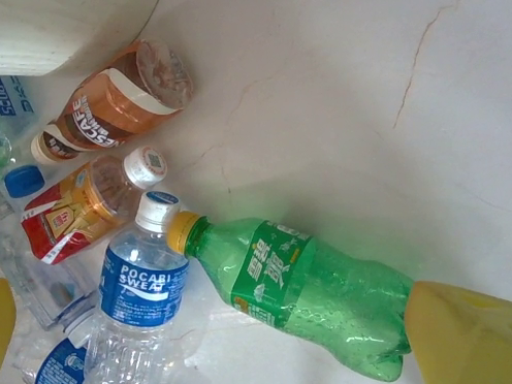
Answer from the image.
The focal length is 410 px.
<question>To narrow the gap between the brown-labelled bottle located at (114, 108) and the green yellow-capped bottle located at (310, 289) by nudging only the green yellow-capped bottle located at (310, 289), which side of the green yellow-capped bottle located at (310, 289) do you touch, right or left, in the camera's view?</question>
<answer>right</answer>
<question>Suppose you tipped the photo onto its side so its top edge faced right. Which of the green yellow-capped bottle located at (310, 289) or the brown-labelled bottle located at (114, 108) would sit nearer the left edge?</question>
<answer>the green yellow-capped bottle</answer>
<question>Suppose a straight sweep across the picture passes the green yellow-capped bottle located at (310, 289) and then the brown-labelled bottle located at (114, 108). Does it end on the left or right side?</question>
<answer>left</answer>
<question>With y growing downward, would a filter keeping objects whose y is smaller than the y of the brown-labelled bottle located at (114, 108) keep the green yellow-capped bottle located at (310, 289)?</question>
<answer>no</answer>
